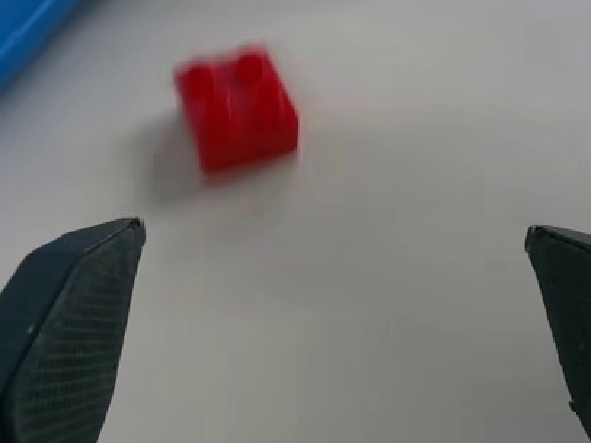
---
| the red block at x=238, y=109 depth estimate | 179 mm |
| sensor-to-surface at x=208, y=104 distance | 180 mm |
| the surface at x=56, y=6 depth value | 197 mm |
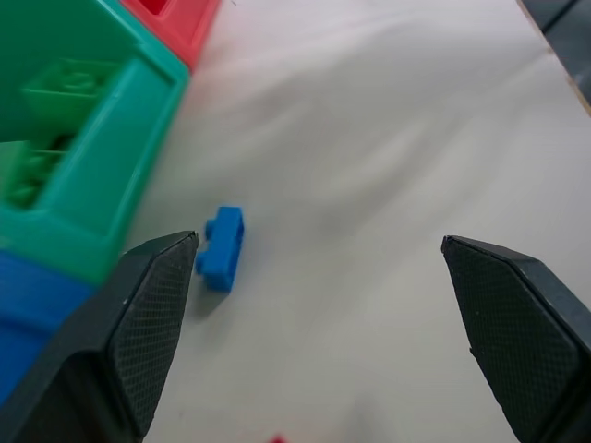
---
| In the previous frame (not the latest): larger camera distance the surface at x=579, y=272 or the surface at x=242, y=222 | The surface at x=242, y=222 |
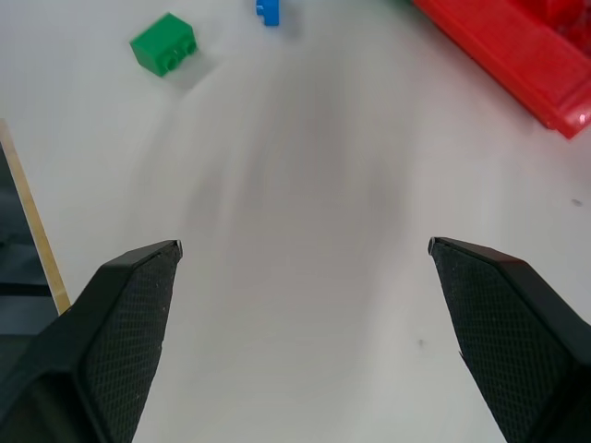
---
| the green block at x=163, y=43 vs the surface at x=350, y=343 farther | The green block at x=163, y=43 |
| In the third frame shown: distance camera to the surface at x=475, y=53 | 194 mm |
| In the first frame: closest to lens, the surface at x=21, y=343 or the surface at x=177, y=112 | The surface at x=21, y=343 |
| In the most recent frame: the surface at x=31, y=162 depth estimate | 191 mm |
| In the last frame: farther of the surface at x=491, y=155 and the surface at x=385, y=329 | The surface at x=491, y=155 |
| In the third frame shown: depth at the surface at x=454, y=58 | 222 mm |
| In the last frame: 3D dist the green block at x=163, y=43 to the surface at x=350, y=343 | 185 mm |
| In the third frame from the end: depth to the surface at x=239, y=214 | 173 mm |
